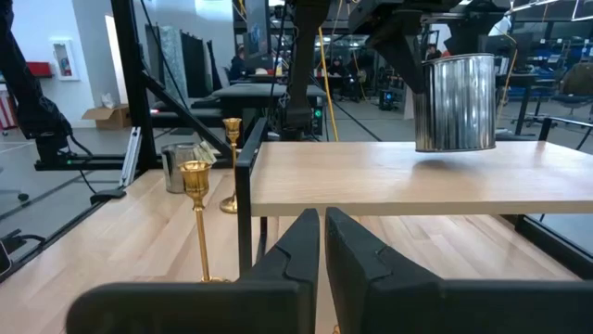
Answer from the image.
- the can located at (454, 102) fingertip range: 24 cm
